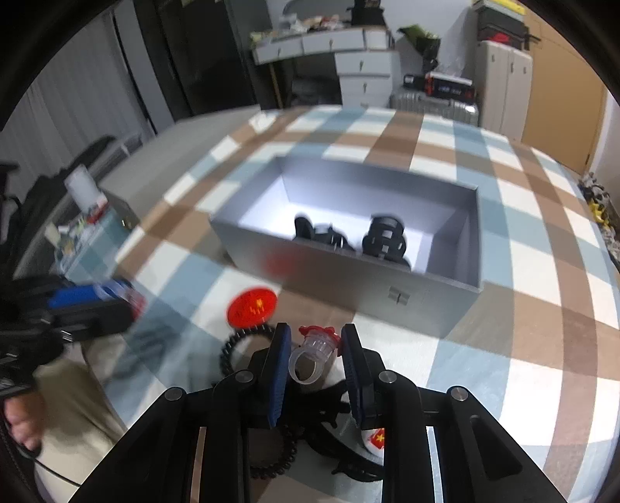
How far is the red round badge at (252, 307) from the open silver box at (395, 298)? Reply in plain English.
From the red round badge at (252, 307) to the open silver box at (395, 298) it is 4.0 in.
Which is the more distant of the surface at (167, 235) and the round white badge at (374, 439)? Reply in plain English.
In this photo, of the surface at (167, 235) and the round white badge at (374, 439), the more distant one is the surface at (167, 235).
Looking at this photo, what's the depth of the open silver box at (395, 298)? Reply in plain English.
The z-distance from the camera to the open silver box at (395, 298) is 5.1 in.
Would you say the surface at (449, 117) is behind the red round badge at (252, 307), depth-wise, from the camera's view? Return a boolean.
true
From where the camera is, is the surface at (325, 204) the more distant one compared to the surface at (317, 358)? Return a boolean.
true
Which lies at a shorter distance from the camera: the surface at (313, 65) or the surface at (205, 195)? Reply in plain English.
Of the surface at (313, 65) and the surface at (205, 195), the camera is closer to the surface at (205, 195).
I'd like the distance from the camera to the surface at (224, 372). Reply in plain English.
Measured from the camera, the surface at (224, 372) is 5.8 in away.
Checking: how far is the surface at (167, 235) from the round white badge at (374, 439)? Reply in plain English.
The segment joining the surface at (167, 235) and the round white badge at (374, 439) has a length of 12.3 in.
